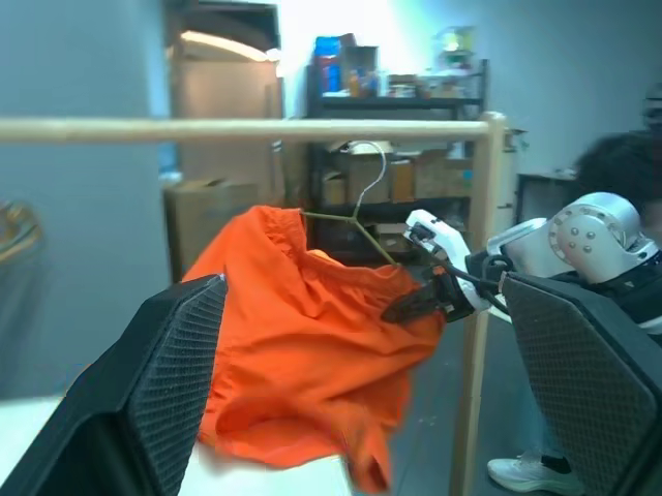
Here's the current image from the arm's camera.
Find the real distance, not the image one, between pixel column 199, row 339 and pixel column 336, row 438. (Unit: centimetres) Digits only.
33.7
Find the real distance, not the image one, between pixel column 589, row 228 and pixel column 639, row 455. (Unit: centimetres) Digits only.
31.4
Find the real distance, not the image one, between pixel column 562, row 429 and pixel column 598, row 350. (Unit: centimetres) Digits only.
2.0
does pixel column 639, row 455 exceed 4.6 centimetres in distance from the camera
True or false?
true
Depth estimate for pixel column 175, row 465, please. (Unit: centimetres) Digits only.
7.1
